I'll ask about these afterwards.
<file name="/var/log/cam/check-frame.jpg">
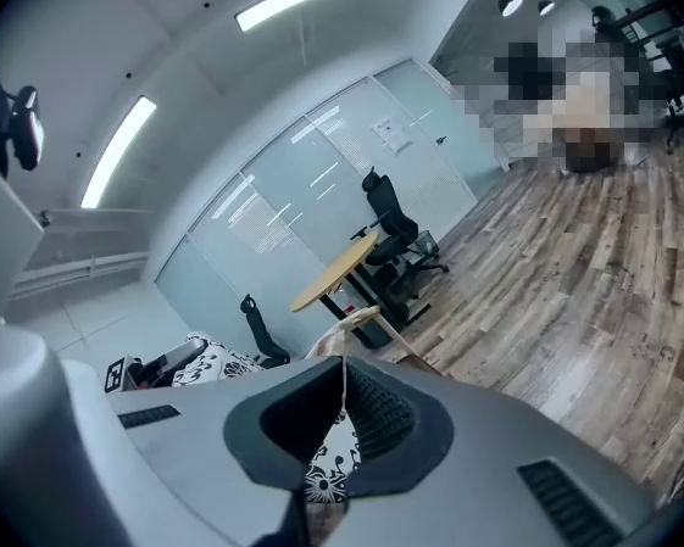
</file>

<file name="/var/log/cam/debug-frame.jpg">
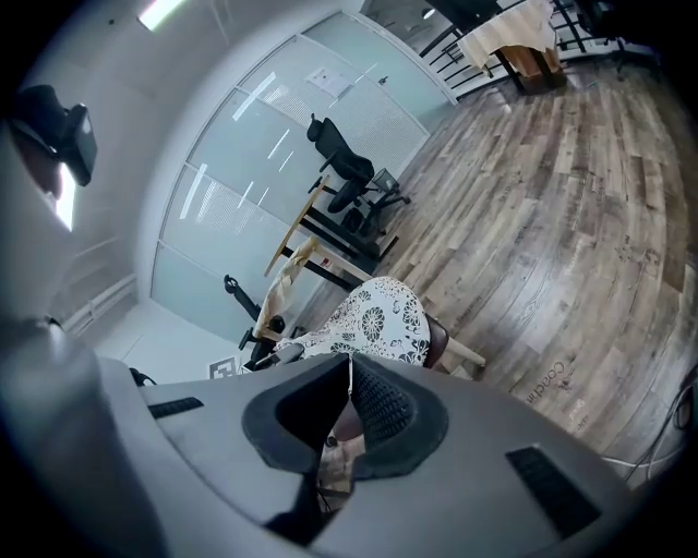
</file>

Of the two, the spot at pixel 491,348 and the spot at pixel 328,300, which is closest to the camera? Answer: spot at pixel 491,348
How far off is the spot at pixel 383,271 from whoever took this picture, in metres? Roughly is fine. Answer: 1.3
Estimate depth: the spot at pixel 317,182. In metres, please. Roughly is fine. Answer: 1.7
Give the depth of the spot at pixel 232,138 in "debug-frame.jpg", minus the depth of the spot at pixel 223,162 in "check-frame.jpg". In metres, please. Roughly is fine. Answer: -0.6
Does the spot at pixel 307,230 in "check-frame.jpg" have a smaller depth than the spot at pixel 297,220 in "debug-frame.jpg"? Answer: No
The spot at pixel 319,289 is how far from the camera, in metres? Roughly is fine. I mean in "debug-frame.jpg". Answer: 2.3
